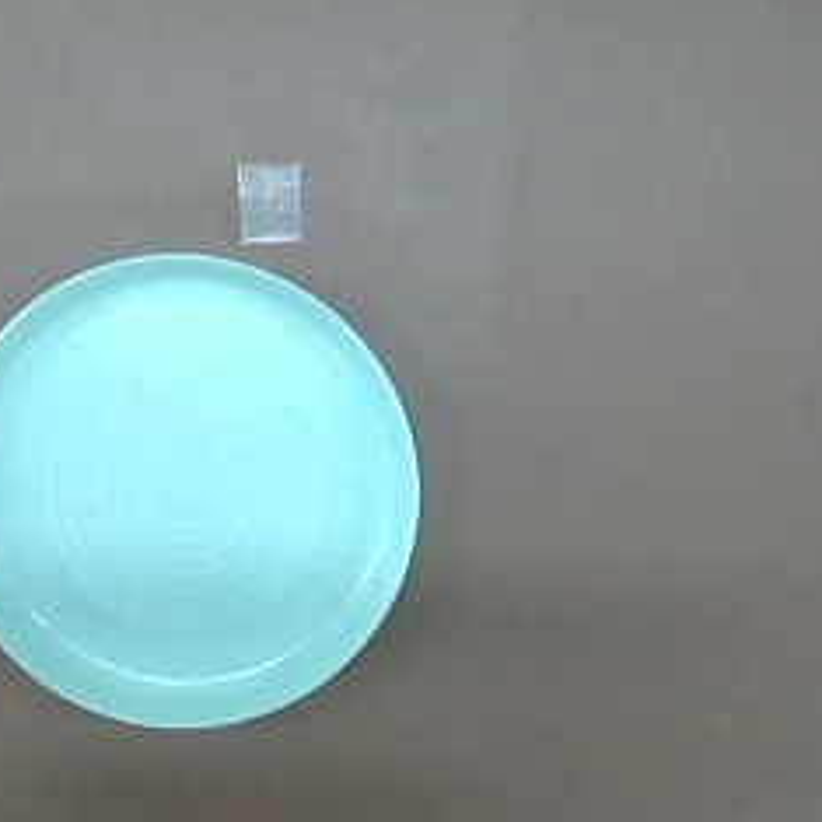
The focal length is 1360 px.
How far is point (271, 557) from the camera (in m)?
0.543
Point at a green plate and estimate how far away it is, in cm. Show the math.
Position in the image: (180, 456)
Edges: (180, 257), (180, 725)
Size in the image = 725 − 257 = 468 px
Actual size ≈ 18.4 cm
Distance from the camera = focal length × actual size ÷ size in the image = 1360 × 18.4 ÷ 468 = 53.5 cm
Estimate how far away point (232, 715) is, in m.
0.541
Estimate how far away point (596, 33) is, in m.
0.512
